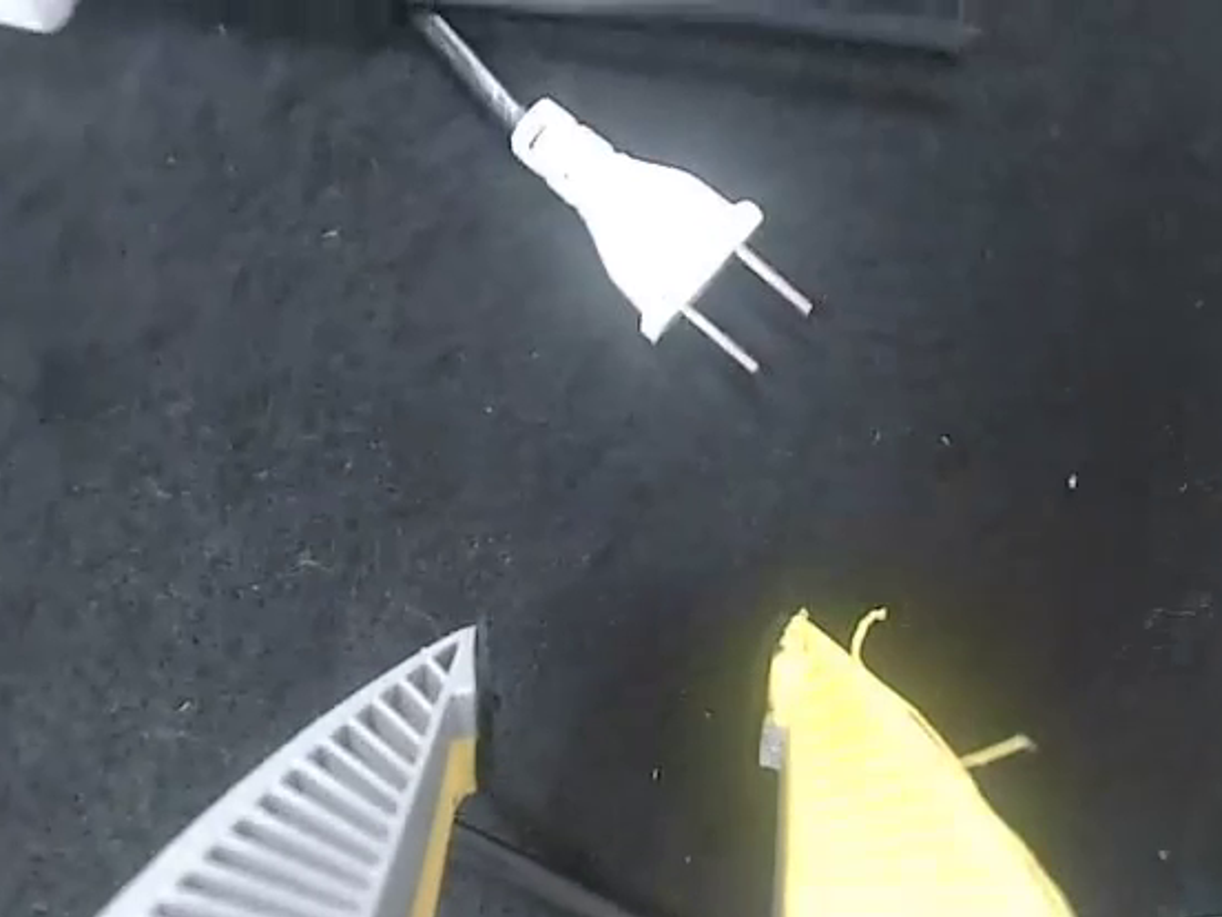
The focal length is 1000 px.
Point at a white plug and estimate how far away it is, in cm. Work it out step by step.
Pixel: (665, 231)
Edge pixels: (604, 267), (712, 190)
Size in the image = sqrt((712 - 604)^2 + (267 - 190)^2) = 133 px
Actual size ≈ 2.3 cm
Distance from the camera = focal length * actual size / size in the image = 1000 * 2.3 / 133 = 17.3 cm
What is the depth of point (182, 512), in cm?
16.4
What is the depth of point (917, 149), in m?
0.175
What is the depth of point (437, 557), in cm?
16.4
